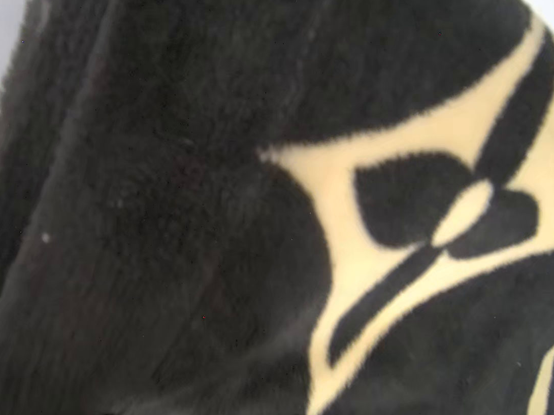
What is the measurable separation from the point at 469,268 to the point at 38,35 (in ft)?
0.574

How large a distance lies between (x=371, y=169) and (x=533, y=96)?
8.4cm

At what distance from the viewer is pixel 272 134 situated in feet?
0.310

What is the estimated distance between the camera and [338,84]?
10.2 centimetres

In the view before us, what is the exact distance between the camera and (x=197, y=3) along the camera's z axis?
0.251 ft

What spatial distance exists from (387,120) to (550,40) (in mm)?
91

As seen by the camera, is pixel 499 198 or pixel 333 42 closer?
pixel 333 42

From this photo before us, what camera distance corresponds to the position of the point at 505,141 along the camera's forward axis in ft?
0.514

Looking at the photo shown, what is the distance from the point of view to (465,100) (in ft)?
0.447

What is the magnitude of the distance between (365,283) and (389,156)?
43 millimetres

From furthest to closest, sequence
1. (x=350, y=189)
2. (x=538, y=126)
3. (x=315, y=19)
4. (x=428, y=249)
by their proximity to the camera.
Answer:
(x=538, y=126) > (x=428, y=249) > (x=350, y=189) > (x=315, y=19)

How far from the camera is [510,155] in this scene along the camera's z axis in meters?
0.160

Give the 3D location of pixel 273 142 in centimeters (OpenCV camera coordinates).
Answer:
(-0.2, -1.6, 9.6)

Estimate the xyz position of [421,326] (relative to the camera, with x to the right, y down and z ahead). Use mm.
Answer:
(60, 49, 159)

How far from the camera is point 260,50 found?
85mm

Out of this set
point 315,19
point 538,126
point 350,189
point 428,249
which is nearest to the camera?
point 315,19

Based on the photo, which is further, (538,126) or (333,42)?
(538,126)

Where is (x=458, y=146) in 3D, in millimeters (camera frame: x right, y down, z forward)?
(62, -19, 140)

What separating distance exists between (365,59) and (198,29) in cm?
4.9

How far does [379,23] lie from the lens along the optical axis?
0.346 feet

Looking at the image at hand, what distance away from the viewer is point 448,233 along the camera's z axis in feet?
0.493

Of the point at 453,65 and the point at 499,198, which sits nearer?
the point at 453,65

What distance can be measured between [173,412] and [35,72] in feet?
0.302
